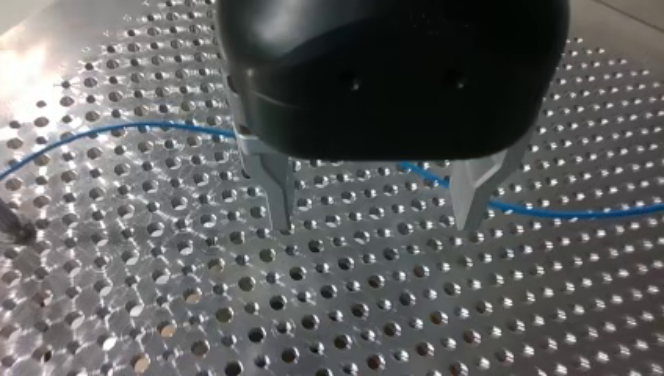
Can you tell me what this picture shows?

A black gripper with two grey fingers is held above a shiny perforated metal surface, with a thin blue cable running across it.

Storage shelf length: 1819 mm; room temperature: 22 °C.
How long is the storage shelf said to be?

1819 mm

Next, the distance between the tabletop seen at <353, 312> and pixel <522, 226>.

125 millimeters

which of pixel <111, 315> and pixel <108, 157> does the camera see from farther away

pixel <108, 157>

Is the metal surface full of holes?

Yes, it's full of holes.

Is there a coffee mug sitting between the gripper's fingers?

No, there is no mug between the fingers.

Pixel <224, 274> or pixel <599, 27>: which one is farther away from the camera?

pixel <599, 27>

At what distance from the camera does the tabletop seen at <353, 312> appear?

263 millimeters

